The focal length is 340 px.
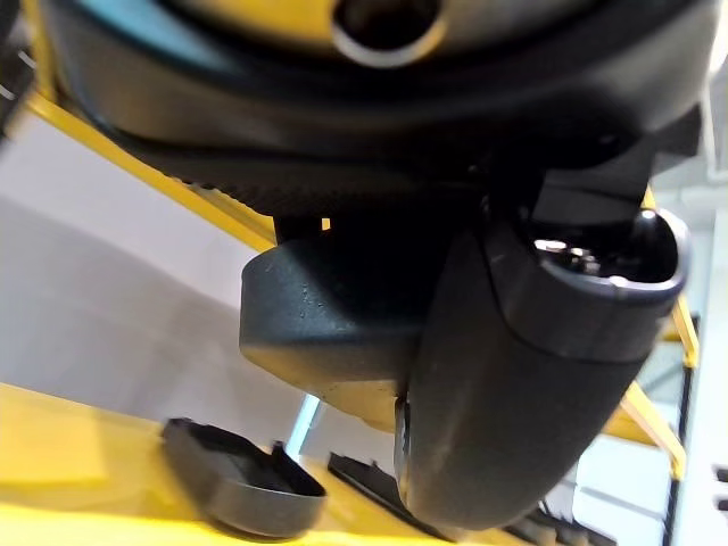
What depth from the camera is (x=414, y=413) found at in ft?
0.248

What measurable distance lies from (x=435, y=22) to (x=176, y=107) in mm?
36

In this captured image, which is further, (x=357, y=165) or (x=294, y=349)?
(x=294, y=349)

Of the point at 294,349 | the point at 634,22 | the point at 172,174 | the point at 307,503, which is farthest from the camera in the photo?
the point at 307,503

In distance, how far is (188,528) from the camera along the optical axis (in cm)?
27.6

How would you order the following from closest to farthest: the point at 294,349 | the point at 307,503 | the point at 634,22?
the point at 634,22, the point at 294,349, the point at 307,503

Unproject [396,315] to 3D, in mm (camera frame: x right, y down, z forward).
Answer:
(4, 6, 75)

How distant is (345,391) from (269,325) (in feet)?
0.092

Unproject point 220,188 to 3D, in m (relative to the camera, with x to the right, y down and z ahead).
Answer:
(-0.030, -0.019, 0.065)

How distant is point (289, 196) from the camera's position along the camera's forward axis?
74mm

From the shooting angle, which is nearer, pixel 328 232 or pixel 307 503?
pixel 328 232

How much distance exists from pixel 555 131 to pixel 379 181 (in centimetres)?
2.6

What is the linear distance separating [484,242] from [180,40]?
0.158 ft

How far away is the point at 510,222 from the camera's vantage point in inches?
1.95

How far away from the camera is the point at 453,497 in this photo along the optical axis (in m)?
0.075

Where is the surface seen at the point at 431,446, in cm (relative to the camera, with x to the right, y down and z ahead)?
(1.1, 3.3, 7.2)

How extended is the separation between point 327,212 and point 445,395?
5.0cm

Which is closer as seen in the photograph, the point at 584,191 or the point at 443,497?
the point at 584,191

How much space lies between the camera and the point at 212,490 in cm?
29.6

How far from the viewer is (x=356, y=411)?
110 mm

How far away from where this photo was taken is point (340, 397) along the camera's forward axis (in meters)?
0.102

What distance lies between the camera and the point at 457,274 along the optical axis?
0.197 feet
